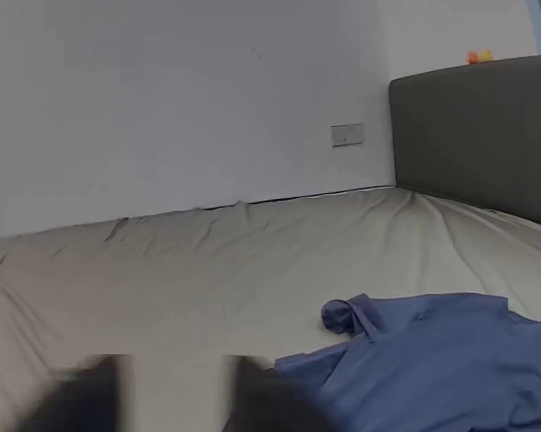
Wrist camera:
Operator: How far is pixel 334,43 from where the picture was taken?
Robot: About 137.8 cm
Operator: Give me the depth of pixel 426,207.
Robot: About 115.6 cm
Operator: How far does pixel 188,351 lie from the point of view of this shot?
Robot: About 47.5 cm
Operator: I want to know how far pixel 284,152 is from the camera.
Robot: About 141.5 cm
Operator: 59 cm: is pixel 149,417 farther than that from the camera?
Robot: No
